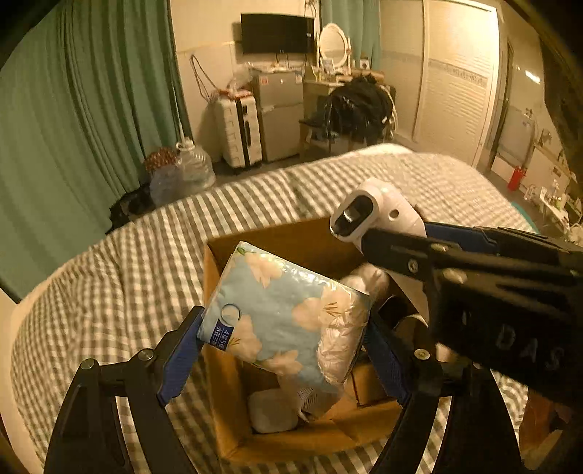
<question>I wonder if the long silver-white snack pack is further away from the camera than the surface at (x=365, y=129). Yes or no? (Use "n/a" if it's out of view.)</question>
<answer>n/a</answer>
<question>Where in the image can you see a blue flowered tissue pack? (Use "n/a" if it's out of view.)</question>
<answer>(x=280, y=314)</answer>
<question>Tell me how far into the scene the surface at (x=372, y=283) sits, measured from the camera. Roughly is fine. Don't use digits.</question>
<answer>Twenty-three centimetres.</answer>
